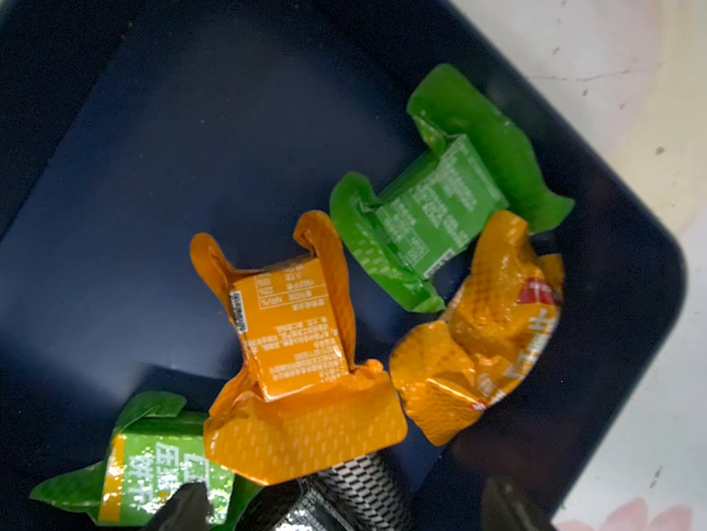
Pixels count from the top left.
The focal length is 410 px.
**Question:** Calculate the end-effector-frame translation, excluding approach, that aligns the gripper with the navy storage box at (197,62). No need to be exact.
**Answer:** 2 in left; 3 in up

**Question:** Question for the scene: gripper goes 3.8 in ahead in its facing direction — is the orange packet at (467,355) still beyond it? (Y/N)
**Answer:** N

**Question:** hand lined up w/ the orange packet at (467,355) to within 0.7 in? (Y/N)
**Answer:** N

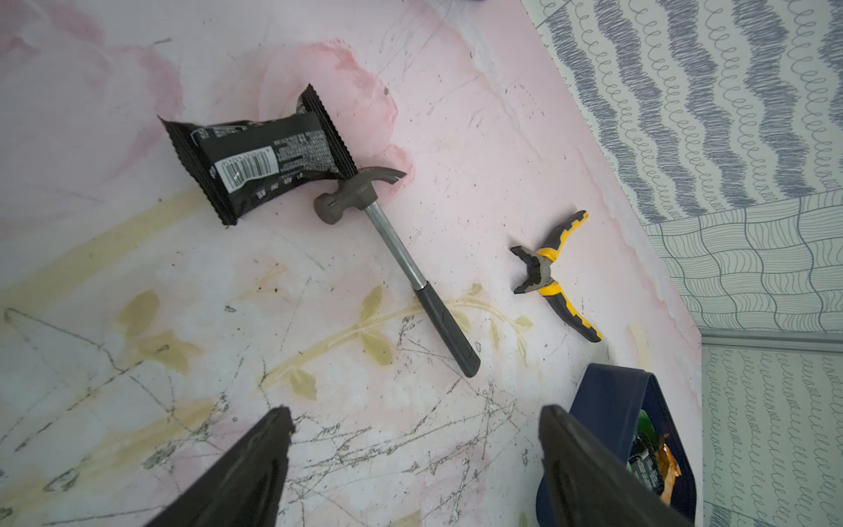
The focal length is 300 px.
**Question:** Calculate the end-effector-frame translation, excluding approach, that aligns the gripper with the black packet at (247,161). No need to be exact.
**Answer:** 3 in left; 2 in up

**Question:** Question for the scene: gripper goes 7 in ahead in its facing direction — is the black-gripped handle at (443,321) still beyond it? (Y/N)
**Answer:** N

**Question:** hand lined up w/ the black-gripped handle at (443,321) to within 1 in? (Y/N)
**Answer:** N

